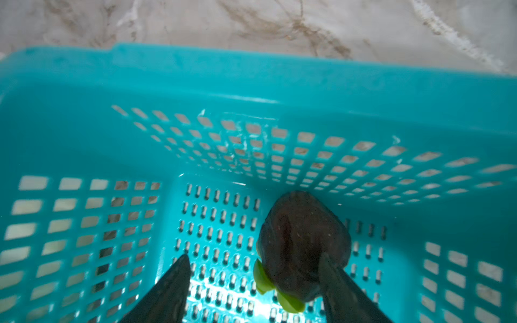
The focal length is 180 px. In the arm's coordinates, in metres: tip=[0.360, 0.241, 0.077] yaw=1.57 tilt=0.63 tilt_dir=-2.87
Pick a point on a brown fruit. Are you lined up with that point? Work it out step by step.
Brown fruit: pixel (302, 243)
Spot straight below the gripper: (259, 247)
Error right in the image ≈ 0.027 m
Error up in the image ≈ 0.006 m
Image right, in the arm's axes = (cos(yaw), sin(yaw)) = (cos(1.57), sin(1.57)) = (0.001, 1.000)
Image up, in the arm's axes = (-sin(yaw), cos(yaw)) = (-1.000, 0.001)
Move = error right × image right + error up × image up = 0.027 × (0.001, 1.000) + 0.006 × (-1.000, 0.001) = (-0.006, 0.027) m
Goal = tip + move = (0.360, 0.241) + (-0.006, 0.027) = (0.354, 0.268) m
Distance to move = √((-0.006)² + 0.027²) = 0.028 m
Lined up (within 0.02 m)? 0.028 ≥ 0.02, so no
